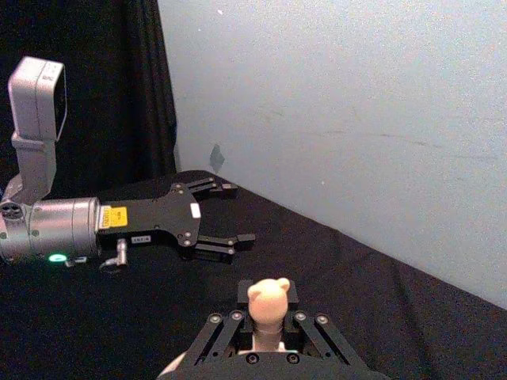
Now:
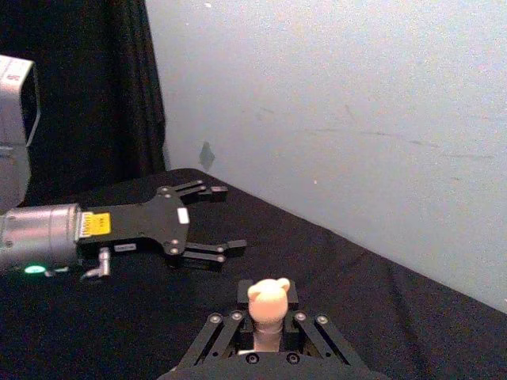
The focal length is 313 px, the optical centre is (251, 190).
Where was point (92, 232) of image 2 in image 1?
[110, 224]
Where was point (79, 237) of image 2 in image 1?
[99, 229]
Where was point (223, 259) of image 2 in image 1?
[232, 251]
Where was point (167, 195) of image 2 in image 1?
[180, 191]
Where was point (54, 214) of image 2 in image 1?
[76, 207]
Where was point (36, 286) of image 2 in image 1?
[54, 278]
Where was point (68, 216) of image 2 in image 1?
[89, 209]
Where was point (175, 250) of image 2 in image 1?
[188, 242]
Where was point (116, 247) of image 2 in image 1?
[132, 239]
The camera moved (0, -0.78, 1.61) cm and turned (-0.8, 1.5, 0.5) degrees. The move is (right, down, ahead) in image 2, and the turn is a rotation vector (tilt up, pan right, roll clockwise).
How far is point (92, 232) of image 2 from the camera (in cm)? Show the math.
In image 1: (110, 224)
Lens distortion: small
With the camera's turn undone = (110, 224) rotated by (0.8, -1.5, -0.5) degrees = (101, 221)
Disparity in y = 221 - 232 = -11 px
Pixels from centre = 221 - 190 = 31 px
Depth = (focal length × move down - pixels from centre × move ahead) / disparity = (313 × (-0.78) - 31 × 1.61) / (-11) = (-244.14 - 49.91) / (-11) = -294.05 / (-11) = 26.7 cm
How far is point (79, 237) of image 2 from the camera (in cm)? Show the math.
In image 1: (99, 229)
Lens distortion: small
With the camera's turn undone = (99, 229) rotated by (0.8, -1.5, -0.5) degrees = (89, 226)
Disparity in y = 226 - 237 = -11 px
Pixels from centre = 226 - 190 = 36 px
Depth = (focal length × move down - pixels from centre × move ahead) / disparity = (313 × (-0.78) - 36 × 1.61) / (-11) = (-244.14 - 57.96) / (-11) = -302.1 / (-11) = 27.5 cm
